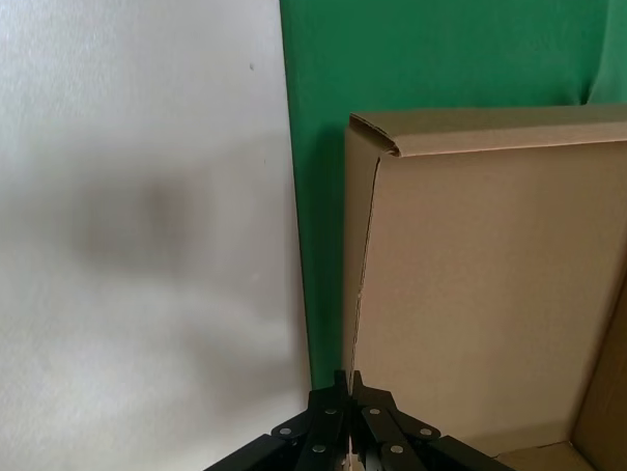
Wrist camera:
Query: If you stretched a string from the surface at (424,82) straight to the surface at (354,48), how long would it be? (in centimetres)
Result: 5.0
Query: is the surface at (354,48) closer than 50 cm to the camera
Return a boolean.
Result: True
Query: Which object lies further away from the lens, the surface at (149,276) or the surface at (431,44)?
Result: surface at (431,44)
